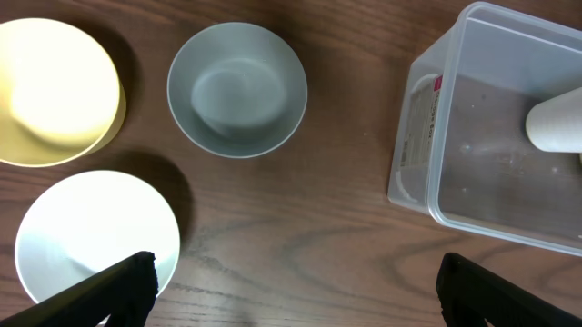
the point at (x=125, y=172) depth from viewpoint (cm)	28.0
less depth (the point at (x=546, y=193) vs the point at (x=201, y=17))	point at (x=201, y=17)
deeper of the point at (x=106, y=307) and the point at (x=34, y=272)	point at (x=34, y=272)
